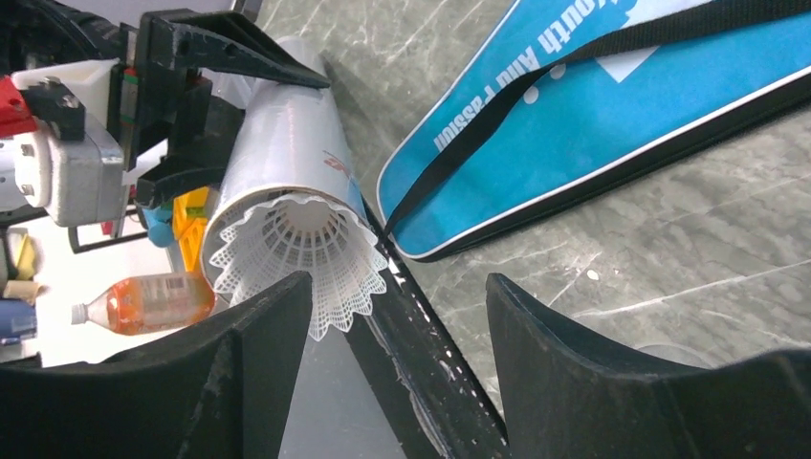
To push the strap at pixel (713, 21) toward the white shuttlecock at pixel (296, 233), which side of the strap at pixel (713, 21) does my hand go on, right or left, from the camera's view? right
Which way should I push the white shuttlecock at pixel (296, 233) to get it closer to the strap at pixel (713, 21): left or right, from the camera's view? right
